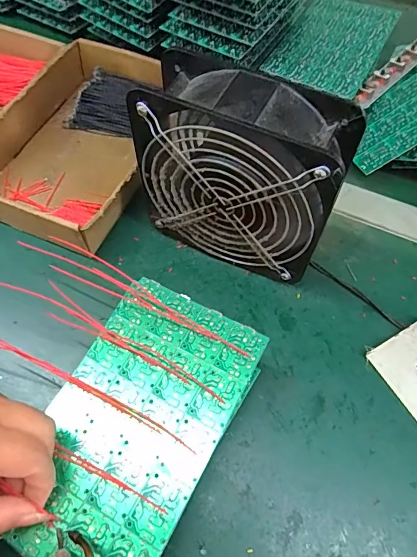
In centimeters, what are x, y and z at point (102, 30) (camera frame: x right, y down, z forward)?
(-13.3, -31.0, 52.4)

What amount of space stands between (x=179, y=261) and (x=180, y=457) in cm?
18.1

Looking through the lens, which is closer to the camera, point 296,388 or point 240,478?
point 240,478

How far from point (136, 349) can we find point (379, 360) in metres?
0.195

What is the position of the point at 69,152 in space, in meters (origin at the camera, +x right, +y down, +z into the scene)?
(-0.149, -0.134, 0.443)

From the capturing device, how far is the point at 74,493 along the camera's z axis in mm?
235

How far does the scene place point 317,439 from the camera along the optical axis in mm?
306

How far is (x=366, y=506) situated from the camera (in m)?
0.284

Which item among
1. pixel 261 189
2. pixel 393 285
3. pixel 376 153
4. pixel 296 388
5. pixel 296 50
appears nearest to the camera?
pixel 261 189

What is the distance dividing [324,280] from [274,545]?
21.3 centimetres

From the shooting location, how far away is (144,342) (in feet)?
0.923

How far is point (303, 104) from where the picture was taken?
272 mm

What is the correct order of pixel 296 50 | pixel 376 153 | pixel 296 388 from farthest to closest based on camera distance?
pixel 296 50, pixel 376 153, pixel 296 388

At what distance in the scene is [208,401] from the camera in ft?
0.860

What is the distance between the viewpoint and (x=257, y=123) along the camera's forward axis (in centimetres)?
25.2

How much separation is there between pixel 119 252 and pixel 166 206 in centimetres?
7.0

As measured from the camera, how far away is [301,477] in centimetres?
29.3

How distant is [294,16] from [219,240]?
1.118ft

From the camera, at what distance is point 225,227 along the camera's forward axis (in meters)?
0.338

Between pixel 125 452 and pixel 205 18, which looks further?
pixel 205 18

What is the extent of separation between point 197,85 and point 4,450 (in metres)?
0.255

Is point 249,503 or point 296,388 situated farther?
point 296,388

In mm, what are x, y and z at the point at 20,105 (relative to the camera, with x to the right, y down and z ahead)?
(-191, -175, 423)
